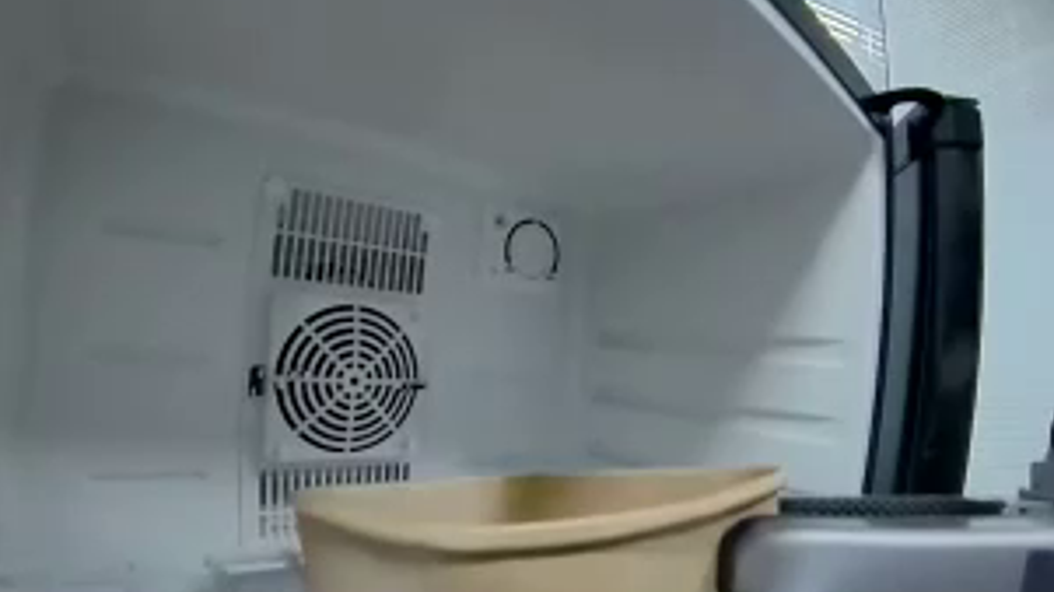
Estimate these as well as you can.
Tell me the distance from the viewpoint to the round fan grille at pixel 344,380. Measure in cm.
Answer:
Approximately 26.6 centimeters
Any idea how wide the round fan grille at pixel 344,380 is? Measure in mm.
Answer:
Approximately 78 millimeters
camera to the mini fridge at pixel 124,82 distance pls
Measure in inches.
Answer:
Approximately 7.4 inches
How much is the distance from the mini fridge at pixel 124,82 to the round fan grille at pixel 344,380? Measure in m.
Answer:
Approximately 0.184 meters
